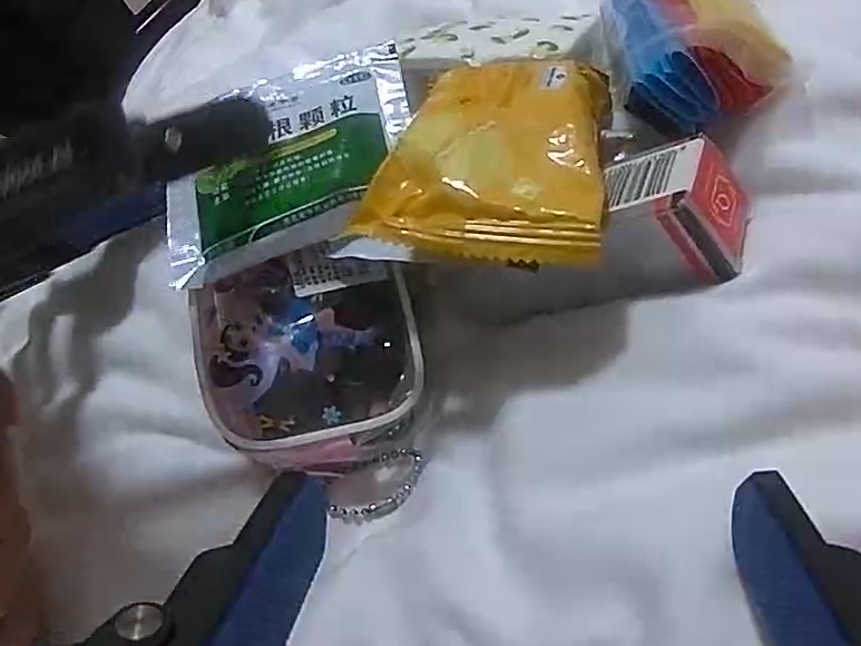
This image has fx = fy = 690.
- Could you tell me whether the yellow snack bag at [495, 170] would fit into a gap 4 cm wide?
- no
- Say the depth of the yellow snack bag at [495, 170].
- roughly 17 cm
